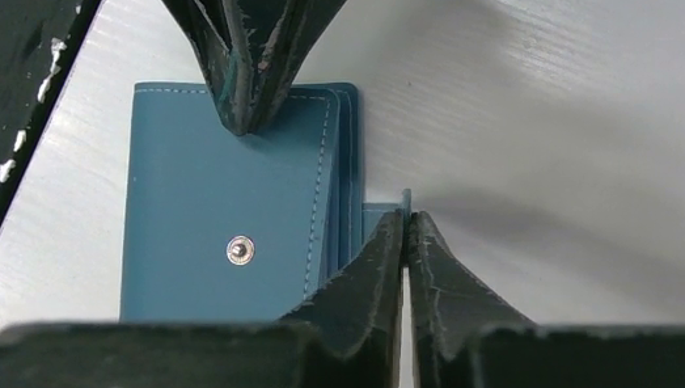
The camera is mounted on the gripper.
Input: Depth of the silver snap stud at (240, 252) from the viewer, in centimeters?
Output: Estimated at 17.8 cm.
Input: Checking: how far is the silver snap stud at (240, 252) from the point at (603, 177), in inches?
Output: My estimate is 4.7 in.
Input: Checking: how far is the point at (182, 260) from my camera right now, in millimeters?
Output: I'd say 184 mm.
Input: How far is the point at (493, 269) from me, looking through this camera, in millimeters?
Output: About 186 mm.
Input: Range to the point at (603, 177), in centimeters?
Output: It's 17.8 cm away.
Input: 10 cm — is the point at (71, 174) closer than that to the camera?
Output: No.
